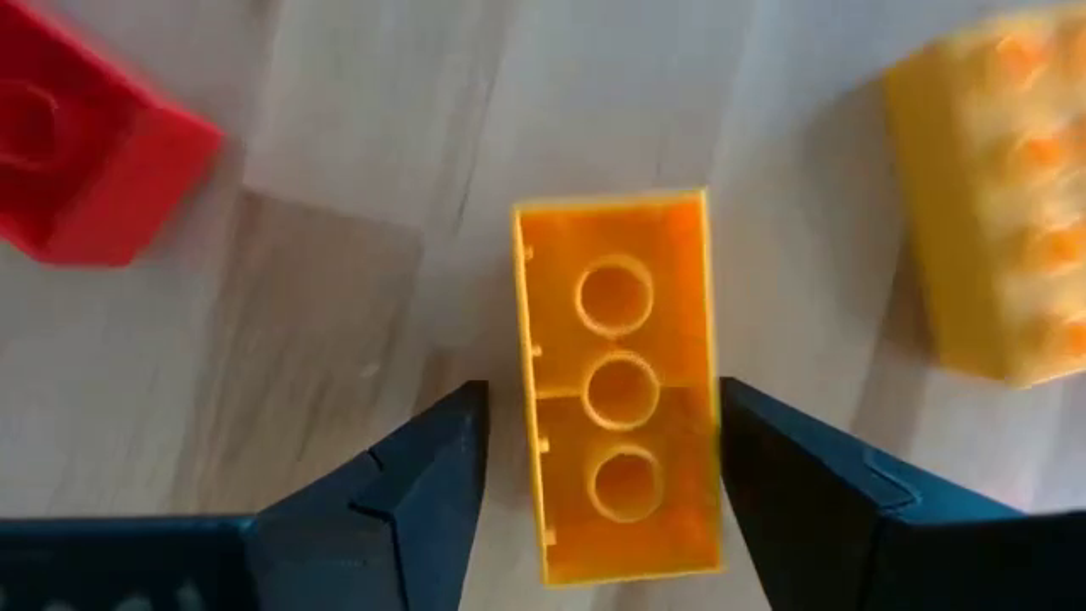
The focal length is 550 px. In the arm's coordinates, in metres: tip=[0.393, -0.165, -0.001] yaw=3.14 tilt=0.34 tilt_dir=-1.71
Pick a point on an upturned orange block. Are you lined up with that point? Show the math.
Upturned orange block: at (620, 382)
Where the gripper would land: (608, 401)
Gap right in the image ≈ 0.000 m
Gap up in the image ≈ 0.006 m
Image right, in the arm's axes = (cos(yaw), sin(yaw)) = (cos(3.14), sin(3.14)) = (-1.000, 0.002)
Image up, in the arm's axes = (-sin(yaw), cos(yaw)) = (-0.002, -1.000)
Move = gap right × image right + gap up × image up = 0.000 × (-1.000, 0.002) + 0.006 × (-0.002, -1.000) = (0.000, -0.006) m
New position = tip + move = (0.393, -0.165) + (0.000, -0.006) = (0.393, -0.171) m
Distance to move = √(0.000² + (-0.006)²) = 0.006 m
Lined up (within 0.02 m)? 0.006 < 0.02, so yes
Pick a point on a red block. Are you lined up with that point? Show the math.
Red block: at (85, 162)
Where the gripper would land: (608, 401)
Gap right in the image ≈ -0.086 m
Gap up in the image ≈ 0.042 m
Image right, in the arm's axes = (cos(yaw), sin(yaw)) = (cos(3.14), sin(3.14)) = (-1.000, 0.002)
Image up, in the arm's axes = (-sin(yaw), cos(yaw)) = (-0.002, -1.000)
Move = gap right × image right + gap up × image up = -0.086 × (-1.000, 0.002) + 0.042 × (-0.002, -1.000) = (0.086, -0.042) m
New position = tip + move = (0.393, -0.165) + (0.086, -0.042) = (0.479, -0.207) m
Distance to move = √(0.086² + (-0.042)²) = 0.096 m
Lined up (within 0.02 m)? 0.096 ≥ 0.02, so no
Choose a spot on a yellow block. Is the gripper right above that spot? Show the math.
Yellow block: at (1002, 204)
Where the gripper would land: (608, 401)
Gap right in the image ≈ 0.067 m
Gap up in the image ≈ 0.037 m
Image right, in the arm's axes = (cos(yaw), sin(yaw)) = (cos(3.14), sin(3.14)) = (-1.000, 0.002)
Image up, in the arm's axes = (-sin(yaw), cos(yaw)) = (-0.002, -1.000)
Move = gap right × image right + gap up × image up = 0.067 × (-1.000, 0.002) + 0.037 × (-0.002, -1.000) = (-0.067, -0.037) m
New position = tip + move = (0.393, -0.165) + (-0.067, -0.037) = (0.326, -0.202) m
Distance to move = √((-0.067)² + (-0.037)²) = 0.077 m
Lined up (within 0.02 m)? 0.077 ≥ 0.02, so no
